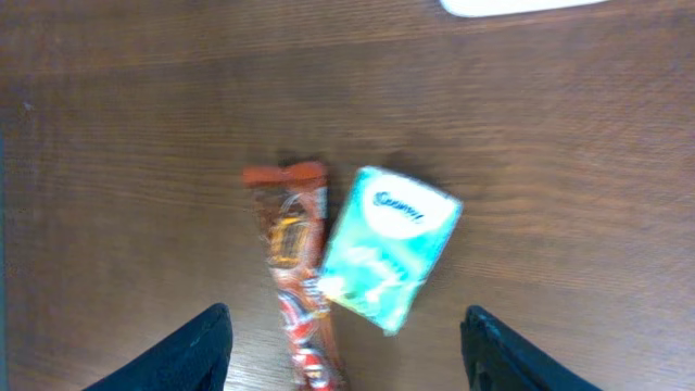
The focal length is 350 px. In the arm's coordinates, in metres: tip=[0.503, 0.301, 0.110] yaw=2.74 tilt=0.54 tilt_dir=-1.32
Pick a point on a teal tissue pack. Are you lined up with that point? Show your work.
Teal tissue pack: at (399, 215)
Where the gripper would land: (404, 263)
Error right in the image ≈ -0.003 m
Error up in the image ≈ 0.024 m
Image right, in the arm's axes = (cos(yaw), sin(yaw)) = (cos(2.74), sin(2.74)) = (-0.920, 0.391)
Image up, in the arm's axes = (-sin(yaw), cos(yaw)) = (-0.391, -0.920)
Move = error right × image right + error up × image up = -0.003 × (-0.920, 0.391) + 0.024 × (-0.391, -0.920) = (-0.007, -0.023) m
Goal = tip + move = (0.503, 0.301) + (-0.007, -0.023) = (0.496, 0.278) m
Length of the move = √((-0.007)² + (-0.023)²) = 0.024 m
Lined up (within 0.02 m)? 0.024 ≥ 0.02, so no
